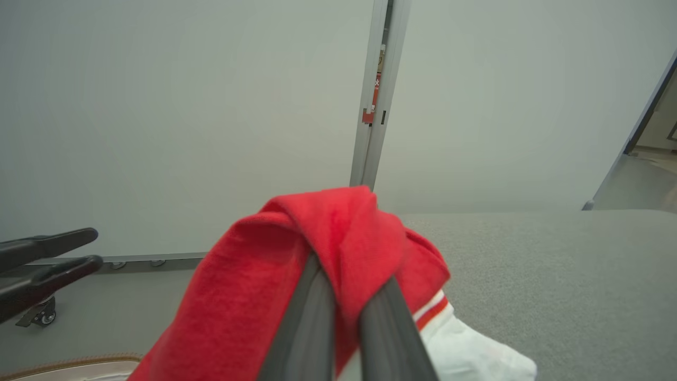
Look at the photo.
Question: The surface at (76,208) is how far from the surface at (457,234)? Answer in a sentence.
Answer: As the crow flies, the surface at (457,234) to the surface at (76,208) is 83.7 cm.

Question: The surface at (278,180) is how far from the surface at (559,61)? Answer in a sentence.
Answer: As the crow flies, the surface at (559,61) to the surface at (278,180) is 81.8 cm.

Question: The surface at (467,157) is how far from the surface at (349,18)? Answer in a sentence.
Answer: As the crow flies, the surface at (349,18) to the surface at (467,157) is 50.1 cm.

